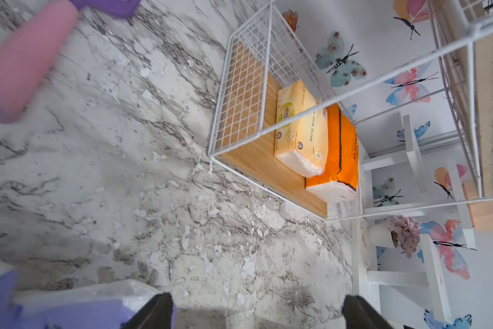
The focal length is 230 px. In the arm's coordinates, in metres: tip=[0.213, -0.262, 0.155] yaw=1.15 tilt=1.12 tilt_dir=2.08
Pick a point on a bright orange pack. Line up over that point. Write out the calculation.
Bright orange pack: at (334, 186)
Going straight down, the gripper lands at: (137, 288)
Offset right in the image ~ 0.293 m
Offset up in the image ~ 0.132 m
Image right, in the arm's axes = (cos(yaw), sin(yaw)) = (cos(1.15), sin(1.15)) = (0.408, 0.913)
Image up, in the arm's axes = (-sin(yaw), cos(yaw)) = (-0.913, 0.408)
Move = offset right * image right + offset up * image up = 0.293 * (0.408, 0.913) + 0.132 * (-0.913, 0.408) = (-0.001, 0.321) m
Target = tip + move = (0.213, -0.262) + (-0.001, 0.321) = (0.212, 0.059) m
Length of the move = sqrt((-0.001)**2 + 0.321**2) = 0.321 m
Already lined up (within 0.02 m)? 0.321 >= 0.02, so no
